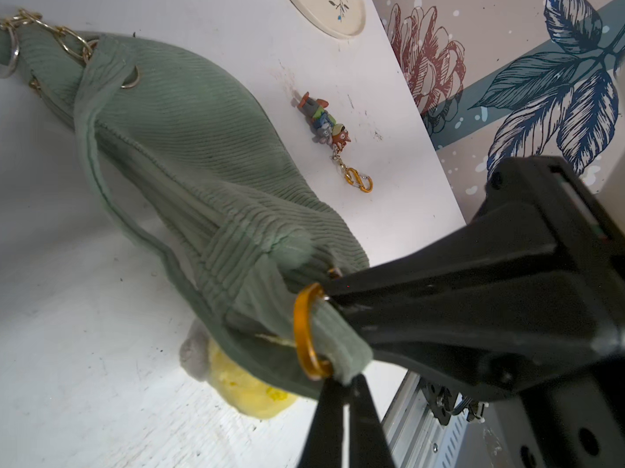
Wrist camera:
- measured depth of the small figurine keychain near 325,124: 36.3 cm
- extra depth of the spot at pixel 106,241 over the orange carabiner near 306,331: 13.2 cm
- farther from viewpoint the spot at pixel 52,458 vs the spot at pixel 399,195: the spot at pixel 399,195
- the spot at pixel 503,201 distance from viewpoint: 11.1 cm
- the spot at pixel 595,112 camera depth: 45.0 cm
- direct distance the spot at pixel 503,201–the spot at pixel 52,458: 26.2 cm
